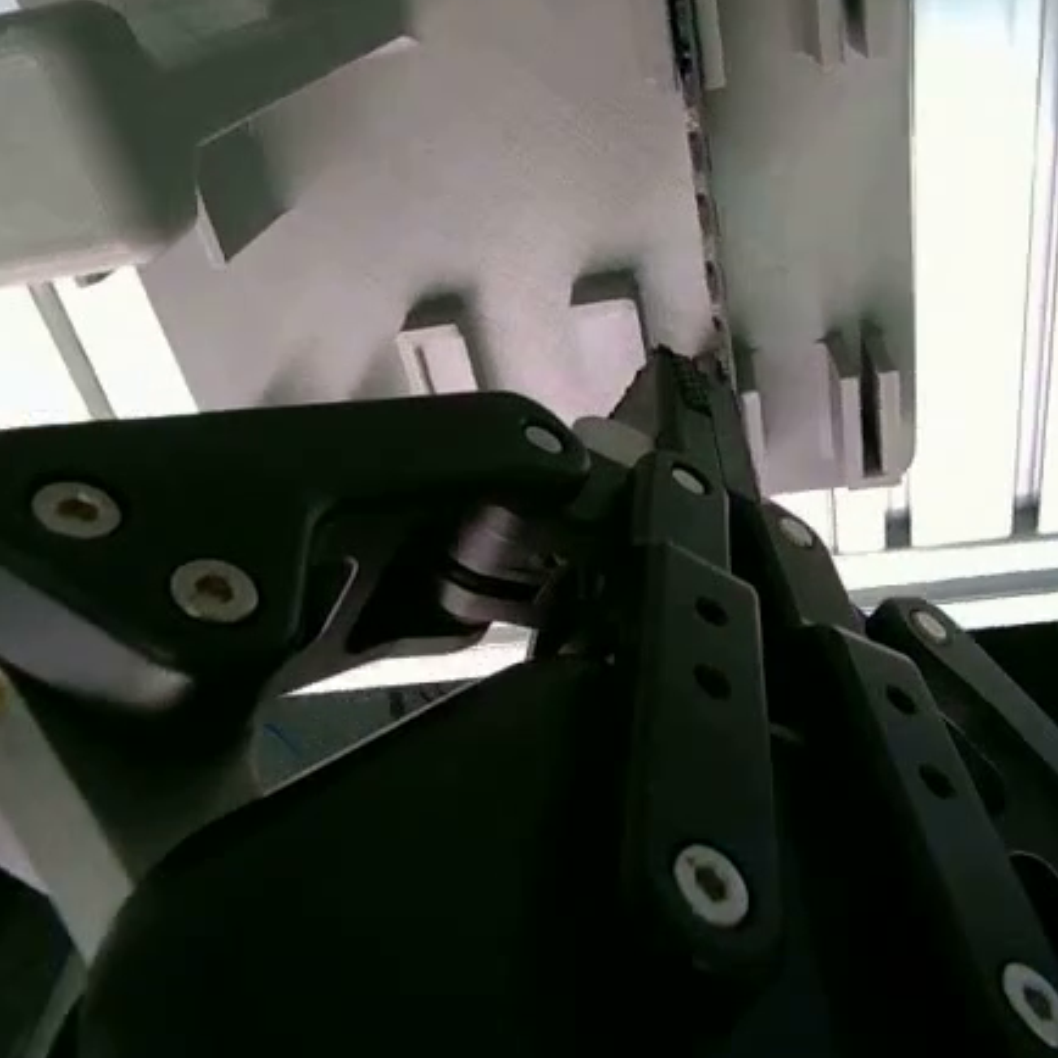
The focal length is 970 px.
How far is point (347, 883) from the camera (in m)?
0.062
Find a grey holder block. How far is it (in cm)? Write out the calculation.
Position in the image: (37, 140)
Opposite edges: (118, 16), (165, 248)
Apparent size = sqrt((165 - 118)^2 + (248 - 16)^2) = 237 px
Physical size ≈ 2.7 cm
Distance from the camera = focal length * physical size / apparent size = 970 * 2.7 / 237 = 11.1 cm
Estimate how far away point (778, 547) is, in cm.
12.5
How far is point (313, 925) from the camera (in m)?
0.059
